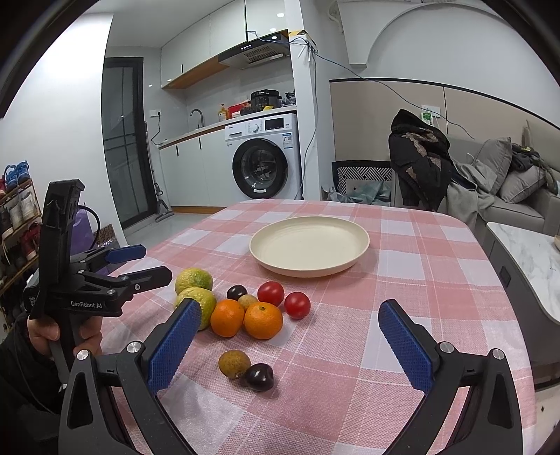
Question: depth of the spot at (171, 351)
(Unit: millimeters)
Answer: Approx. 69 millimeters

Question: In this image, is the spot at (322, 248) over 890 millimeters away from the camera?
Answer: No

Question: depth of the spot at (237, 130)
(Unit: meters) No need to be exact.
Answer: Approx. 1.75 meters

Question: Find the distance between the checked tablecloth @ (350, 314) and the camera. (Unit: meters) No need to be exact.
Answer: Approx. 0.23 meters

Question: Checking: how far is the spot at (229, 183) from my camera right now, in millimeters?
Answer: Approx. 2076 millimeters

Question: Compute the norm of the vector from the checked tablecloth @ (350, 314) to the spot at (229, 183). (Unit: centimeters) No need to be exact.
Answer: Approx. 208 centimeters

